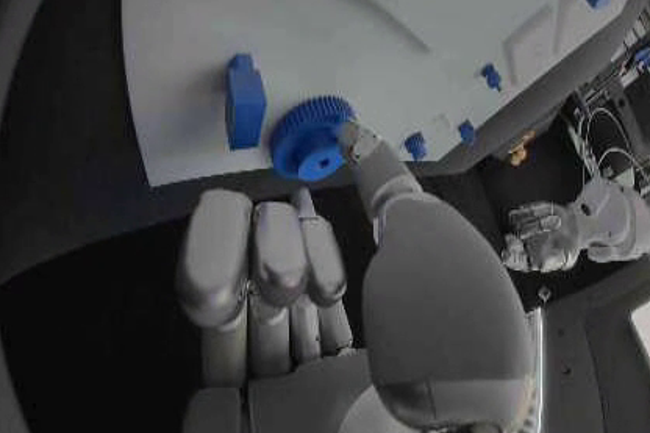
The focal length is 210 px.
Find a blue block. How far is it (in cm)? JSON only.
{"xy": [246, 103], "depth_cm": 6.2}
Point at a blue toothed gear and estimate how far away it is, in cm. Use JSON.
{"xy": [311, 139], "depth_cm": 12.0}
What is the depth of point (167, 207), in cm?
12.5
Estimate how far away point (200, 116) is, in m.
0.081
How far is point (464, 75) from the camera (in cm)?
15.1
